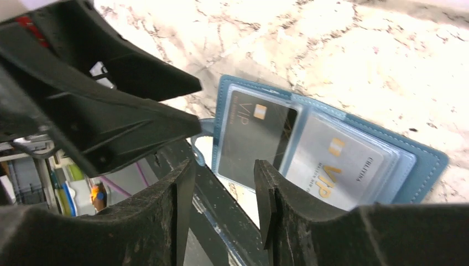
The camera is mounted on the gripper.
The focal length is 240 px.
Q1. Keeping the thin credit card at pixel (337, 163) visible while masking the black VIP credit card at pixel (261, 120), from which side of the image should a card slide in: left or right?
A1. left

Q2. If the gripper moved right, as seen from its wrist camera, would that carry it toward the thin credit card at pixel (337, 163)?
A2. yes

